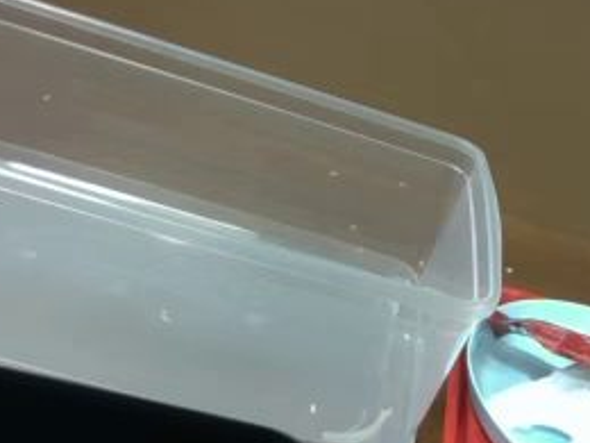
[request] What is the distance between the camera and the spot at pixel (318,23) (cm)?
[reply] Roughly 57.8 cm
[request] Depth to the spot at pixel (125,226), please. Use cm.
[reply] Roughly 28.5 cm
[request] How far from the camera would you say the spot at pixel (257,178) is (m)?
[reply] Roughly 0.455 m
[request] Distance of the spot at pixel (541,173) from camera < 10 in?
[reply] No
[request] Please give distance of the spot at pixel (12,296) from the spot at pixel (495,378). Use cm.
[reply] Roughly 23.8 cm
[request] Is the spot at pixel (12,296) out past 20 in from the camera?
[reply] No
